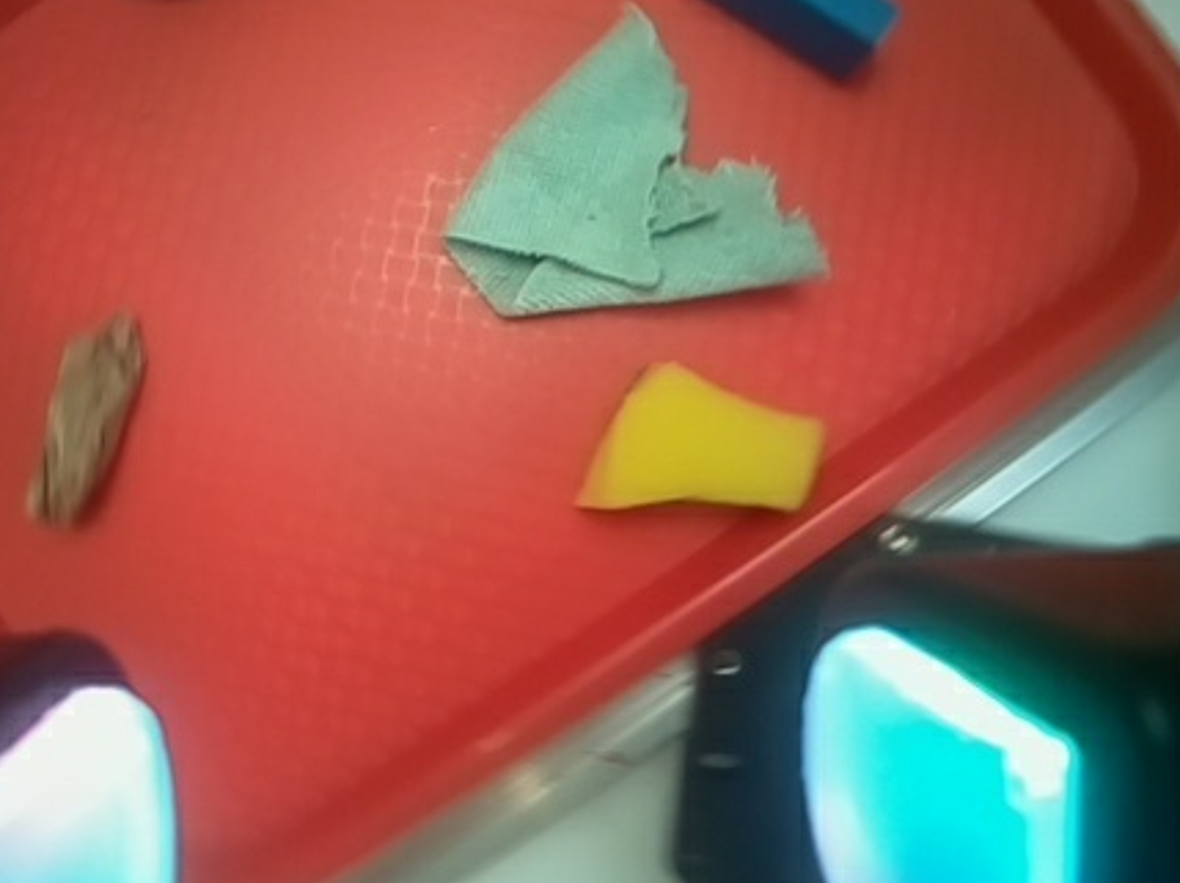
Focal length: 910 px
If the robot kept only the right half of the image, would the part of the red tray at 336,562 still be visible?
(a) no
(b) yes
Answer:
a
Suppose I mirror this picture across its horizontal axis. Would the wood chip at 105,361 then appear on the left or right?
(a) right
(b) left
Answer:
b
